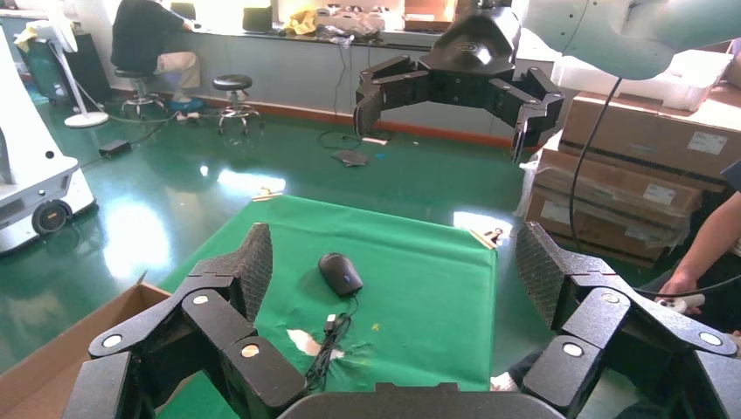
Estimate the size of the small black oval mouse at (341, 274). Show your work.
Physical span ≈ 9.3 cm
Opposite edges: (329, 253), (352, 295)
Span in the image = sqrt((352 - 329)^2 + (295 - 253)^2) = 48 px
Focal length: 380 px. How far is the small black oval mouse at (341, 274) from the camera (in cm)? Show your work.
Depth = focal length * physical span / span in the image = 380 * 9.3 / 48 = 73.6 cm
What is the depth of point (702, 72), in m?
1.726
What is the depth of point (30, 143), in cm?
191.2
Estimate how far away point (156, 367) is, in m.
0.095
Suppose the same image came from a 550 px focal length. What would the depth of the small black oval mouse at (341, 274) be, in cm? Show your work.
Depth = focal length * physical span / span in the image = 550 * 9.3 / 48 = 106.6 cm
